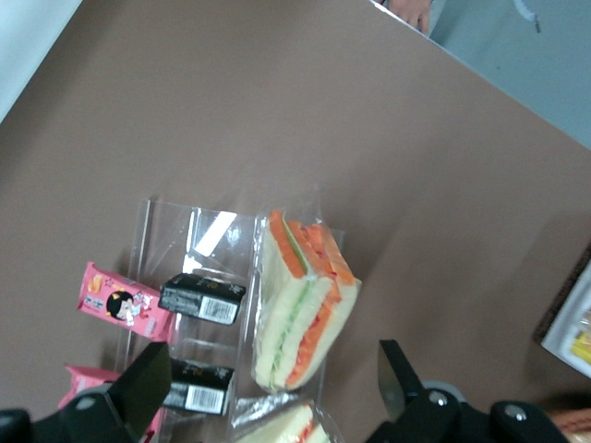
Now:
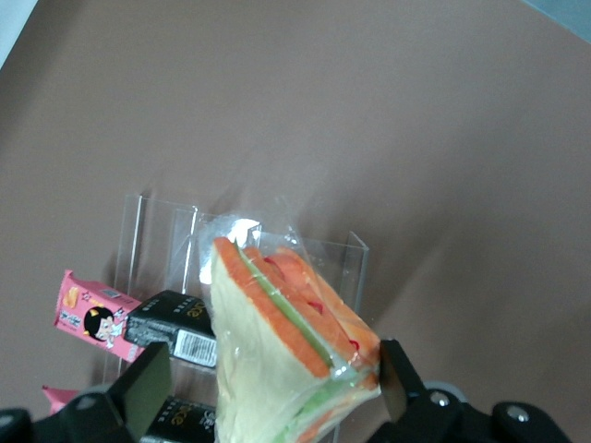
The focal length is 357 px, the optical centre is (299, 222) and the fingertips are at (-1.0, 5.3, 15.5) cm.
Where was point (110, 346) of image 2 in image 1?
[129, 324]
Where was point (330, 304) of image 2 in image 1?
[329, 253]
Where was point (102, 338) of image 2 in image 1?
[123, 317]
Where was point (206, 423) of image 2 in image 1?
[219, 374]
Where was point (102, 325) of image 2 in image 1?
[122, 306]
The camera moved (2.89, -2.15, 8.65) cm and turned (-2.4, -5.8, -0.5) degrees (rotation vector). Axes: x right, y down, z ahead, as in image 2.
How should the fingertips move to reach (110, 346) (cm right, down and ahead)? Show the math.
Match in image 1: (129, 324)
Lens distortion: small
Without the rotation = (129, 324) rotated by (2.4, 5.8, 0.5) degrees = (172, 303)
Disparity in x = 172 - 110 = 62 px
Pixels from centre = 172 - 299 = -127 px
Depth = (focal length * move right - pixels from centre * move ahead) / disparity = (357 * 2.89 - (-127) * 8.65) / 62 = (1031.73 - (-1098.55)) / 62 = 2130.28 / 62 = 34.4 cm
Right of the camera ~ -18.4 cm
Down from the camera ~ 12.2 cm
Offset = (right, down, depth) - fingertips = (-18.4, 12.2, 34.4) - (-1.0, 5.3, 15.5) = (-17.4, 6.9, 18.9) cm
Between the fingers? no
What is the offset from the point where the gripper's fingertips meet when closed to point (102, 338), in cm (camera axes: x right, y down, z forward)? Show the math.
Match in image 1: (123, 317)
Lens distortion: small
Without the rotation = (123, 317) rotated by (2.4, 5.8, 0.5) degrees = (167, 296)
Disparity in x = 167 - 102 = 65 px
Pixels from centre = 167 - 299 = -132 px
Depth = (focal length * move right - pixels from centre * move ahead) / disparity = (357 * 2.89 - (-132) * 8.65) / 65 = (1031.73 - (-1141.8)) / 65 = 2173.53 / 65 = 33.4 cm
Right of the camera ~ -18.6 cm
Down from the camera ~ 11.0 cm
Offset = (right, down, depth) - fingertips = (-18.6, 11.0, 33.4) - (-1.0, 5.3, 15.5) = (-17.6, 5.7, 17.9) cm
Between the fingers? no
